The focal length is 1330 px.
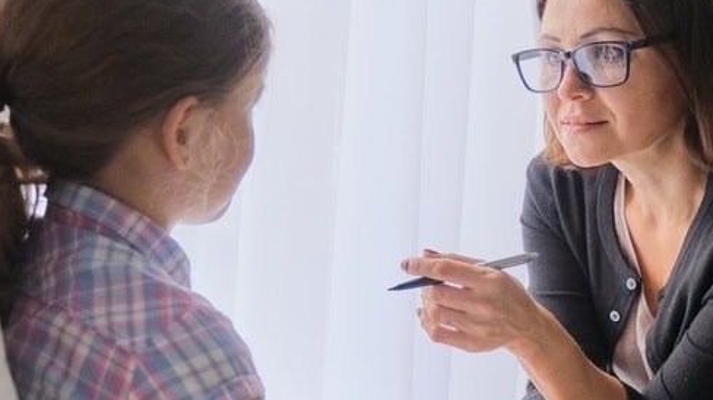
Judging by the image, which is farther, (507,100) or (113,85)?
(507,100)

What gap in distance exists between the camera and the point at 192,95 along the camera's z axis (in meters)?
0.99

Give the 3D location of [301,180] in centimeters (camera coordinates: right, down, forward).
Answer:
(-7, -2, 170)

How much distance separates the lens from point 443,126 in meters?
1.85

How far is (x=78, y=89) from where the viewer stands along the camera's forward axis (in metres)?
0.96

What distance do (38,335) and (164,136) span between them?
18 cm

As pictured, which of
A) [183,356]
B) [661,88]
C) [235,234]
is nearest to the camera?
[183,356]

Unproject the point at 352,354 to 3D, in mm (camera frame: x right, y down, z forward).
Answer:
(-5, 210, 1805)

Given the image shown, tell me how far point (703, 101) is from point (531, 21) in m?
0.54

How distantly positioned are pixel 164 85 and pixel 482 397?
42.8 inches

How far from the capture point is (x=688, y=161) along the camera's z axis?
147 cm

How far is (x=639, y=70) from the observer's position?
1400mm

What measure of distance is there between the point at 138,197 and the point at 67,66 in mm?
119

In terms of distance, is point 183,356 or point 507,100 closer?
point 183,356

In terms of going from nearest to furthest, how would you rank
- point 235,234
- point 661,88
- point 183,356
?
point 183,356 < point 661,88 < point 235,234

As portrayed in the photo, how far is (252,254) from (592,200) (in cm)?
43

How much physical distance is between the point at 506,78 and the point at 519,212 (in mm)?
197

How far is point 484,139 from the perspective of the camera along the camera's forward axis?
1.92 meters

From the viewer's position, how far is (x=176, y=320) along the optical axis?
0.92 m

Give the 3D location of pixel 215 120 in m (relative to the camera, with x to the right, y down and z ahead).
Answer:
(-0.11, -0.06, 1.02)

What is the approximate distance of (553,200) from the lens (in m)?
1.63

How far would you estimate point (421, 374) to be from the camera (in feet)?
6.17

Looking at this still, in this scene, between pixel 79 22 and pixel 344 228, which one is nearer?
pixel 79 22
